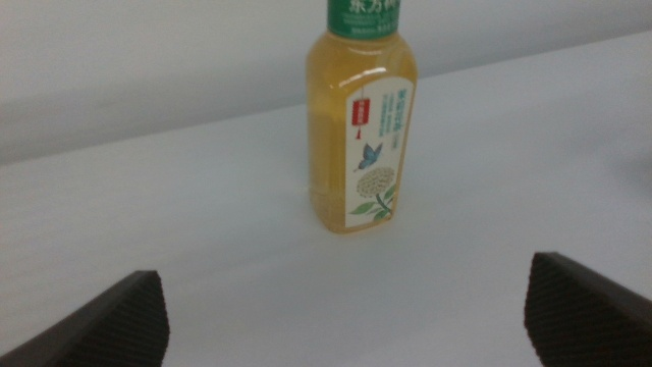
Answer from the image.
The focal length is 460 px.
### How much does the wrist need to advance for the fingertips to be even with the juice bottle located at x=363, y=143?
175 mm

### Left or right: where is the juice bottle located at x=363, y=143 relative to the jaws?
right

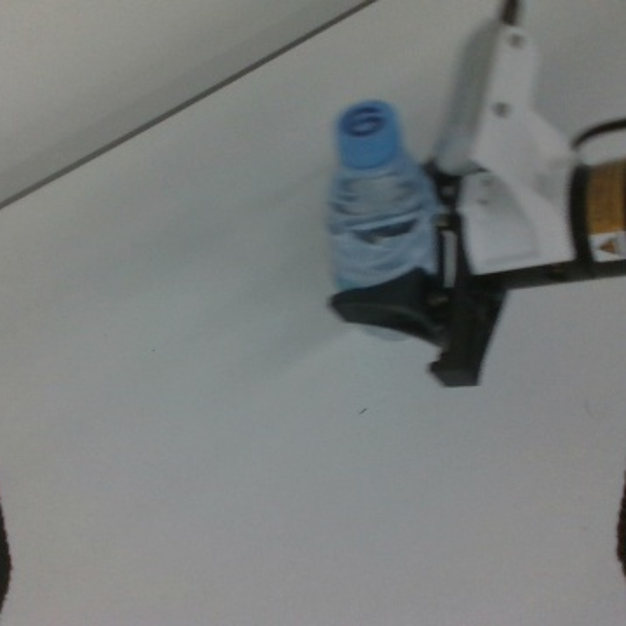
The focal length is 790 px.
### How much does the wrist need to advance for the fingertips to be even with the bottle located at x=376, y=209?
273 mm

### Left or right: where is the bottle located at x=376, y=209 relative to the jaws?
right

